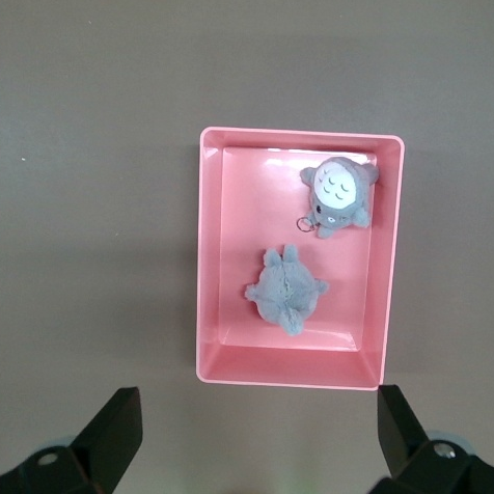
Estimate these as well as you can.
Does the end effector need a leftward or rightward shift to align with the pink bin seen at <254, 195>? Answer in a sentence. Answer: To grasp the pink bin seen at <254, 195>, the jaws have to slide left.
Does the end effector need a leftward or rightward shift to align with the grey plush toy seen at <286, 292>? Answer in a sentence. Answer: To grasp the grey plush toy seen at <286, 292>, the jaws have to slide right.
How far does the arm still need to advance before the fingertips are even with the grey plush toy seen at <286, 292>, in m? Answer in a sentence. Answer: Along the tool axis, the grey plush toy seen at <286, 292> sits beyond the tool tip by 0.363 m.
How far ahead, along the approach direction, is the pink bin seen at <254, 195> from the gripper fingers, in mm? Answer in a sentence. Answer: The forward distance from the fingertips along the gripper's pointing direction to the pink bin seen at <254, 195> is 428 mm.
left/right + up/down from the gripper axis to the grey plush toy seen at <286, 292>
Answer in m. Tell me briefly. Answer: Move the gripper 0.016 m right and 0.043 m down.
